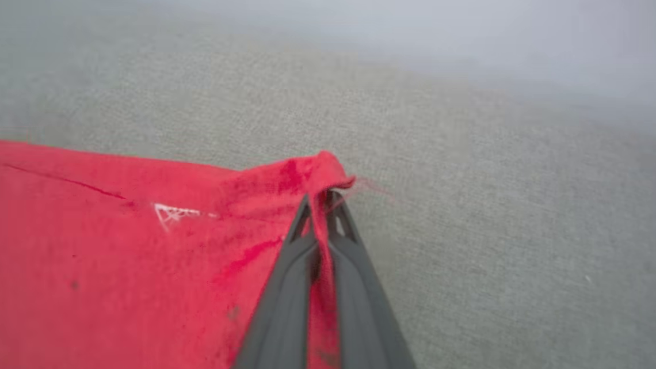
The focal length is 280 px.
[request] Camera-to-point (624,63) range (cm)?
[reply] I'd say 30.2 cm.
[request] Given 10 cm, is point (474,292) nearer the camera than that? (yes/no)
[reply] no
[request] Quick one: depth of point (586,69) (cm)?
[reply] Close to 32.3 cm.
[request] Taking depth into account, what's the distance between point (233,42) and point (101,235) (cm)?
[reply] Best guess: 21.6 cm.
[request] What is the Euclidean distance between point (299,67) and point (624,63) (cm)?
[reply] That's roughly 36.0 cm.
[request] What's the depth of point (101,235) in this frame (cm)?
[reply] Somewhere near 16.2 cm.
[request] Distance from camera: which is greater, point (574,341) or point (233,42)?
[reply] Point (233,42) is the farther one.
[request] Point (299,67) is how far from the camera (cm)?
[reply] 26.1 cm or so.
